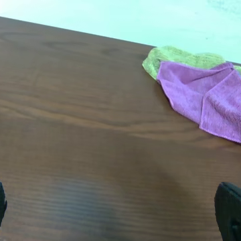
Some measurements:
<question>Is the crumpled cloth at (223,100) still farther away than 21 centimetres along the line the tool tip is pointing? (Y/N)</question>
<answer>Y</answer>
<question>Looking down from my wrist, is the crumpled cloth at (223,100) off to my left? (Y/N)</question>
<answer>N</answer>
